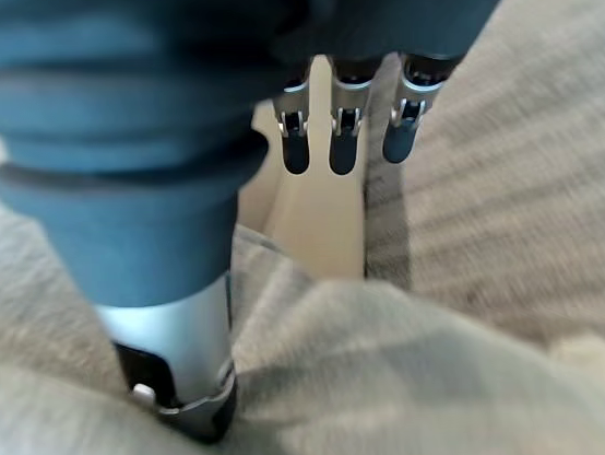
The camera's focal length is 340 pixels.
**Need the closer of point (163,326) and point (64,218) to the camera. Answer in a sentence.**
Point (64,218) is the nearer one.

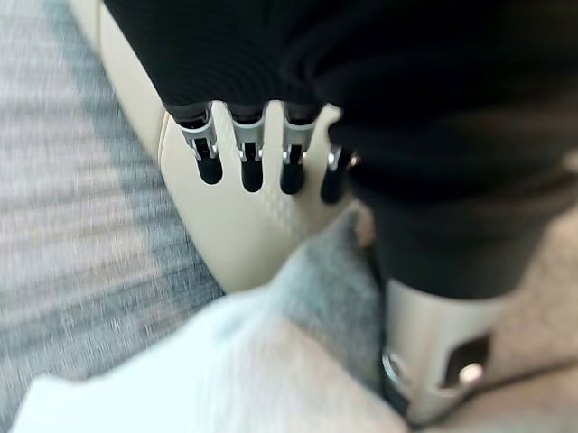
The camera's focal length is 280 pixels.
**Need the closer of point (262,110) and point (562,259) to the camera. Answer in a sentence.**
Point (562,259) is the nearer one.

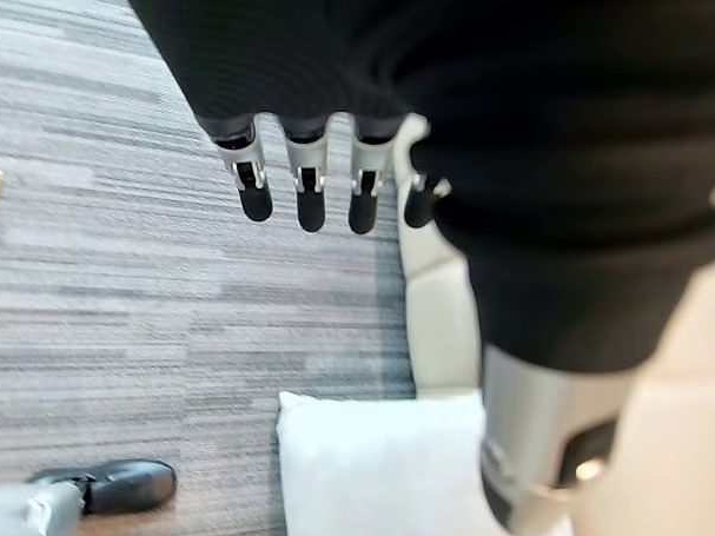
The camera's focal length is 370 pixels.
**Need the closer of point (176,174) and point (7,317) to the camera. Answer in a sentence.**
Point (7,317) is the nearer one.

